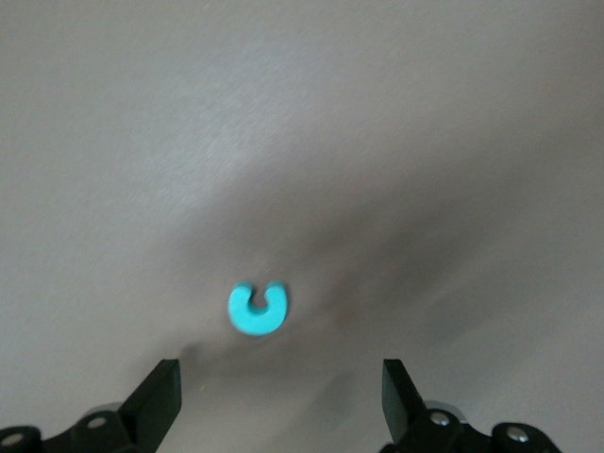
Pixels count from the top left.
Along the viewing direction, how far away is the point at (60, 278)?
~15.7 cm.

Which object has the greater depth, the point at (173, 117) or the point at (346, 427)?
The point at (346, 427).

From the camera, how far is the point at (520, 383)?
~17.4 cm.

distance the point at (60, 278) and the point at (327, 234)
~11.7 cm.

Give the depth of the point at (327, 234) relative to the camera.
~15.9 cm.

In this photo, does the point at (226, 122) lie less than 30 cm from the point the shot was taken from?
Yes.

Work out how far the point at (343, 347) is from the camera's viewpoint.
~16.7 cm.

